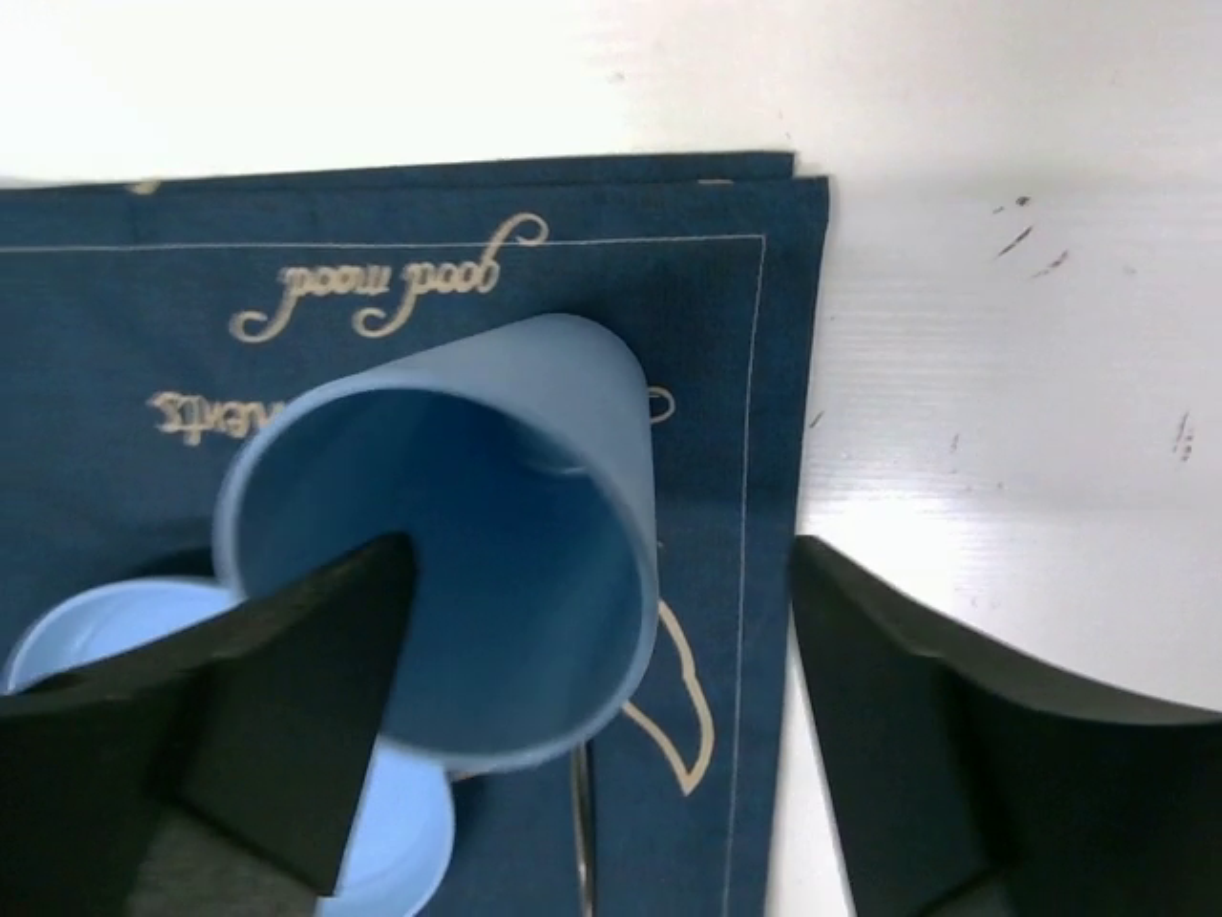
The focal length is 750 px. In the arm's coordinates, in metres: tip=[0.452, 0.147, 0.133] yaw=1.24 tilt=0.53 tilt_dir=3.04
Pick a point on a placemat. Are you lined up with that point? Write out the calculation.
Placemat: pixel (176, 306)
Going straight down, the gripper lands at: (658, 394)
Offset right in the picture ≈ -0.172 m
Offset up in the picture ≈ 0.028 m
Picture right, in the arm's axes = (cos(yaw), sin(yaw)) = (cos(1.24), sin(1.24)) = (0.325, 0.946)
Picture up, in the arm's axes = (-sin(yaw), cos(yaw)) = (-0.946, 0.325)
Move = offset right × picture right + offset up × picture up = -0.172 × (0.325, 0.946) + 0.028 × (-0.946, 0.325) = (-0.082, -0.154) m
Goal = tip + move = (0.452, 0.147) + (-0.082, -0.154) = (0.370, -0.007) m
Length of the move = √((-0.082)² + (-0.154)²) = 0.174 m
Lined up (within 0.02 m)? 0.174 ≥ 0.02, so no
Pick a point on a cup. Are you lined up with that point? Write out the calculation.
Cup: pixel (499, 447)
Going straight down, the gripper lands at: (658, 394)
Offset right in the picture ≈ -0.055 m
Offset up in the picture ≈ -0.020 m
Picture right, in the arm's axes = (cos(yaw), sin(yaw)) = (cos(1.24), sin(1.24)) = (0.325, 0.946)
Picture up, in the arm's axes = (-sin(yaw), cos(yaw)) = (-0.946, 0.325)
Move = offset right × picture right + offset up × picture up = -0.055 × (0.325, 0.946) + (-0.020) × (-0.946, 0.325) = (0.001, -0.059) m
Goal = tip + move = (0.452, 0.147) + (0.001, -0.059) = (0.453, 0.088) m
Length of the move = √(0.001² + (-0.059)²) = 0.059 m
Lined up (within 0.02 m)? 0.059 ≥ 0.02, so no
